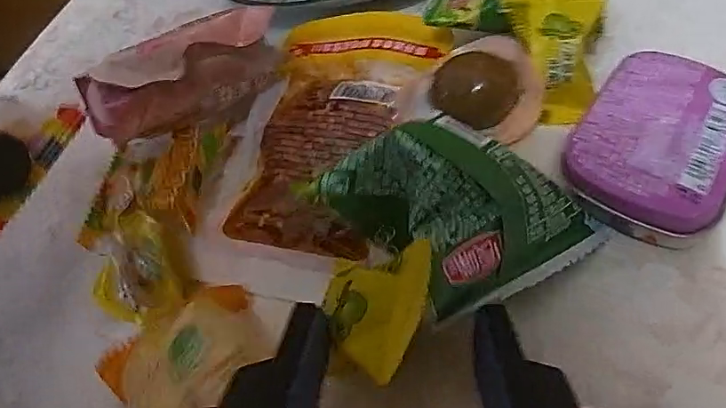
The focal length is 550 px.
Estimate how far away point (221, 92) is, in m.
0.179
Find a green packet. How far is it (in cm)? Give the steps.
Pixel: (498, 222)
Edges: (376, 138), (531, 285)
Size in the image = sqrt((531 - 376)^2 + (285 - 138)^2) = 214 px
Physical size: about 5.0 cm
Depth = focal length * physical size / size in the image = 550 * 5.0 / 214 = 12.9 cm
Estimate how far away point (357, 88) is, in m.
0.189
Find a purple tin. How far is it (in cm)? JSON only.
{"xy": [656, 155], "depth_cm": 13.0}
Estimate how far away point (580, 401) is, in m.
0.114
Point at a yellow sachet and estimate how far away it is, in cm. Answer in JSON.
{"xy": [557, 18], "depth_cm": 16.0}
